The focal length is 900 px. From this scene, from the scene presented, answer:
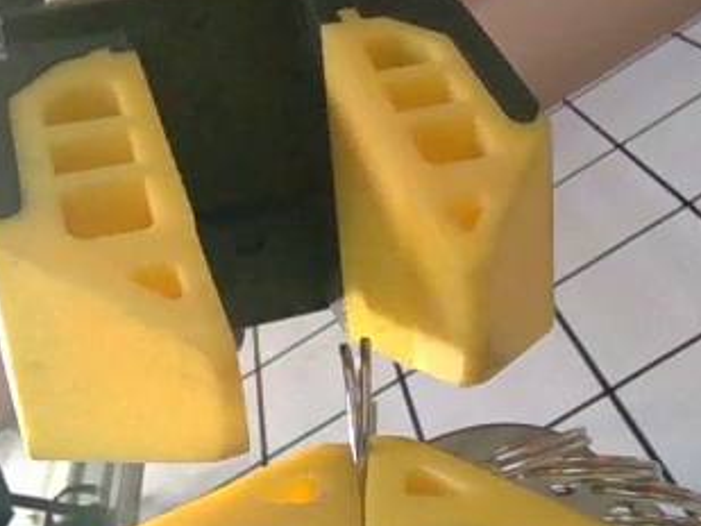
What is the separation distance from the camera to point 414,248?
0.391 feet

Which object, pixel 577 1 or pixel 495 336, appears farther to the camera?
pixel 577 1

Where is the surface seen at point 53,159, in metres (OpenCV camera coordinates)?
(-0.039, -0.014, 0.118)

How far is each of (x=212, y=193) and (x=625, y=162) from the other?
48.2 centimetres

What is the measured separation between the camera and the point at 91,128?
122 millimetres

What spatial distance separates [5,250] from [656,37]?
0.745 metres

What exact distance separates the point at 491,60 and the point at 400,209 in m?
0.035

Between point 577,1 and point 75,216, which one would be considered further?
point 577,1

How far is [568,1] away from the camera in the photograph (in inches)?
28.77

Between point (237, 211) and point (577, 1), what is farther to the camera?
point (577, 1)

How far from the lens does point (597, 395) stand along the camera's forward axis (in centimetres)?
46.1

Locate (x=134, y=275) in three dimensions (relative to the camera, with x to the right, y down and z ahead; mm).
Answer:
(-25, 1, 103)

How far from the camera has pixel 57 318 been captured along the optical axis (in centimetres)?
10.3

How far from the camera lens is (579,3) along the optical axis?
2.404 ft

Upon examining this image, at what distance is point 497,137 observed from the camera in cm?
12.3

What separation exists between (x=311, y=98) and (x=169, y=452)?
8.0 centimetres

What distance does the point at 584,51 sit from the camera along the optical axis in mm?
751

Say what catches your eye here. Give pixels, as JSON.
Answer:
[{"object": "keyring", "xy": [357, 402]}]
